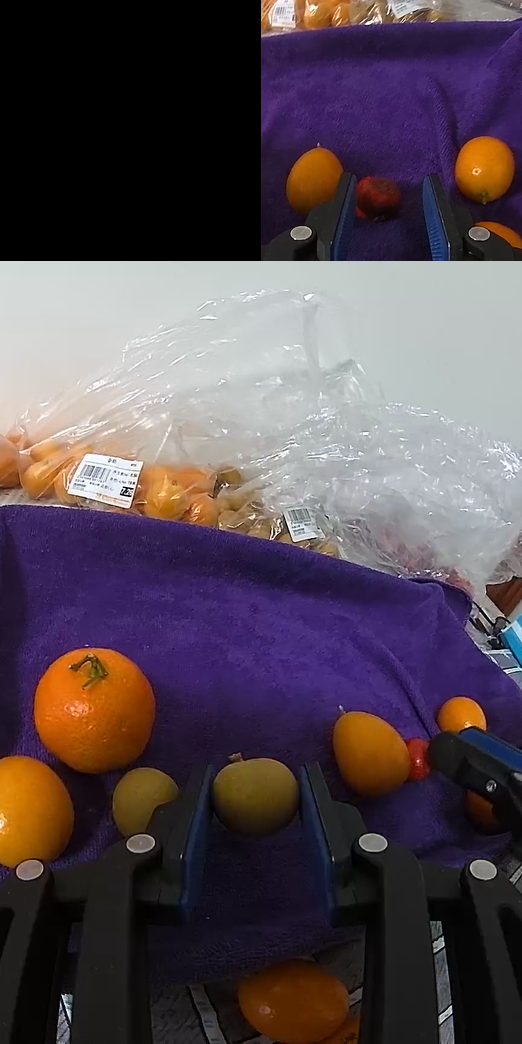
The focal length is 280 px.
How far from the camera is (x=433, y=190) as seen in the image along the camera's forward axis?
10.9cm

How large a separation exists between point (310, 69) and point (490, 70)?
0.515 feet

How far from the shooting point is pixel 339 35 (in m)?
0.227

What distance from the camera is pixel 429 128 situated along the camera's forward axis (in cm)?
17.8

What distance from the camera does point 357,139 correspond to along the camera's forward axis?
0.597 feet

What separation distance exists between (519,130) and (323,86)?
156mm

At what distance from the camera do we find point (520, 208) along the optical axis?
130 mm

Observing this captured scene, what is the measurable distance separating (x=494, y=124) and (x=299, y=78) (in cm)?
17.2

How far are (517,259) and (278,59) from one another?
9.95 inches

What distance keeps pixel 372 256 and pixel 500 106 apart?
119 mm

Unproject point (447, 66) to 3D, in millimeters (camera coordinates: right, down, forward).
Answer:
(44, -50, 210)

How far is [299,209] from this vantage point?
0.448ft

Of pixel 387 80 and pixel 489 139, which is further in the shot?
pixel 387 80

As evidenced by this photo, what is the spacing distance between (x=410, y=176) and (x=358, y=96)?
0.084 metres

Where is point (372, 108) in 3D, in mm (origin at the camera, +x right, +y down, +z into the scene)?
(-14, -15, 199)

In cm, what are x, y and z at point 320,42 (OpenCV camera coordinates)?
(-6.4, -7.8, 23.4)

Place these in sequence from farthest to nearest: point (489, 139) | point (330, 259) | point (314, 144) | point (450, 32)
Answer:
1. point (450, 32)
2. point (314, 144)
3. point (489, 139)
4. point (330, 259)

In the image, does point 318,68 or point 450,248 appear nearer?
point 450,248

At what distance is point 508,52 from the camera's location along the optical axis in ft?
0.586

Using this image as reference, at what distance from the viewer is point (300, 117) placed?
0.205 meters

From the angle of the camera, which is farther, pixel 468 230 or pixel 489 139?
pixel 489 139

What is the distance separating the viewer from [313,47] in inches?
9.31

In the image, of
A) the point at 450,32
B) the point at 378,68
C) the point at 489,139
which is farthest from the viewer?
the point at 378,68
